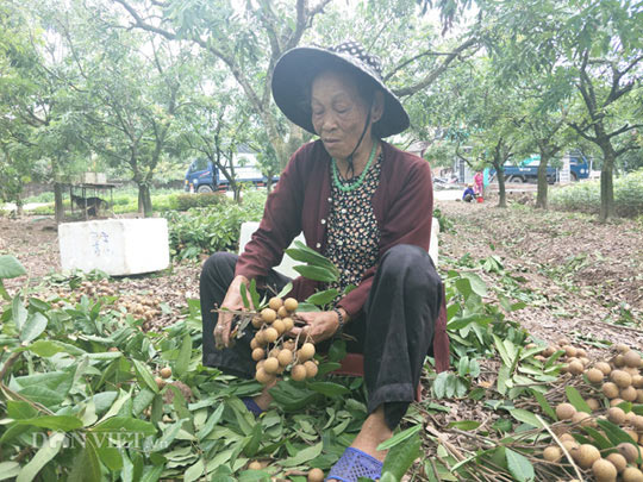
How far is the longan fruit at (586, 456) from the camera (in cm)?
95.8
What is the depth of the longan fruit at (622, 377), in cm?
115.0
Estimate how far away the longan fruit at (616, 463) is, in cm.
94.2
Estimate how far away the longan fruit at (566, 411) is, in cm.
112.9
